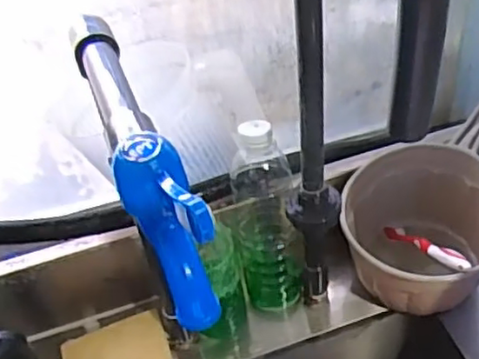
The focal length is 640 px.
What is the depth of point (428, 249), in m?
0.654
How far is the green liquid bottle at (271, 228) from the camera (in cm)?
64.5
